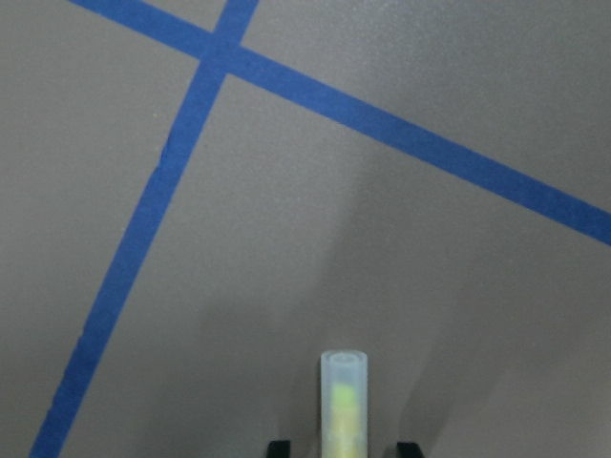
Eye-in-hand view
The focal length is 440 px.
camera to pixel (94, 176) distance pls
1. 8.9 in 2. 6.1 in
=> 2.
How far apart, point to point, are pixel (468, 186) and pixel (94, 176)?
1. 5.1 in 2. 11.1 in 3. 2.4 in
=> 1.
What distance separates pixel (324, 36) from the camera?
1. 3.5 in 2. 9.9 in 3. 5.9 in 4. 16.6 in
=> 3.
